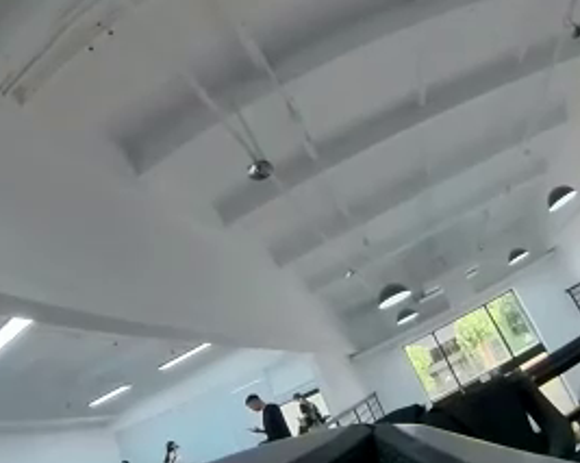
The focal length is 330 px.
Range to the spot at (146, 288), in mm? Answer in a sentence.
The estimated depth of the spot at (146, 288) from the camera is 2447 millimeters.
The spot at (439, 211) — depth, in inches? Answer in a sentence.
The spot at (439, 211) is at a depth of 202.0 inches.
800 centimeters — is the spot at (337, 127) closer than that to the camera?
Yes
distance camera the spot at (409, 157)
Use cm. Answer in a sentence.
The spot at (409, 157) has a depth from the camera of 406.1 centimeters.
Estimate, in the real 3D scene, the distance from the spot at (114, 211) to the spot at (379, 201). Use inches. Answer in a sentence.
The real-world distance between the spot at (114, 211) and the spot at (379, 201) is approximately 133.9 inches.
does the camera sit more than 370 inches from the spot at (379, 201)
No
